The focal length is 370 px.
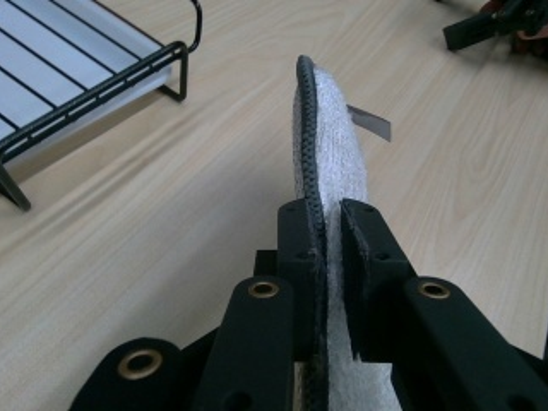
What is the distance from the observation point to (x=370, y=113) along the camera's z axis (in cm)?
25.7

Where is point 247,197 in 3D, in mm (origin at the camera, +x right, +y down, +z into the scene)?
(-15, -4, 210)

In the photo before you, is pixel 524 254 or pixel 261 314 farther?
pixel 524 254

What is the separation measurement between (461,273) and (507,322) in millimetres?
35

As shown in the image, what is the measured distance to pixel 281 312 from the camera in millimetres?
65

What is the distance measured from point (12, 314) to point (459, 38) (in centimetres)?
38.1

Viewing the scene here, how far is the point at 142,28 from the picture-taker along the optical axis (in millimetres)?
272

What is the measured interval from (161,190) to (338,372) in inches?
5.64

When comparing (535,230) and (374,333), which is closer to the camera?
(374,333)

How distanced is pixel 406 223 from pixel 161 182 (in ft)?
0.474

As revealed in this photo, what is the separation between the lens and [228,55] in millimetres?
273

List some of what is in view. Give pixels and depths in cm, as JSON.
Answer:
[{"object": "white oven mitt", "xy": [333, 120], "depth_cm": 13.7}]

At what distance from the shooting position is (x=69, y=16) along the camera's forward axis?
0.737 feet

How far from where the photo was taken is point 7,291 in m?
0.160

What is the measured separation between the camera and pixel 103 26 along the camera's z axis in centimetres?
22.1

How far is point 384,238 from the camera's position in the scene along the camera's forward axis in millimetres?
84

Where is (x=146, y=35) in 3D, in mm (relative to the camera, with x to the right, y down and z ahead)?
(-74, -99, 219)

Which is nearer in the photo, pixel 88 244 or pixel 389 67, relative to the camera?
pixel 88 244
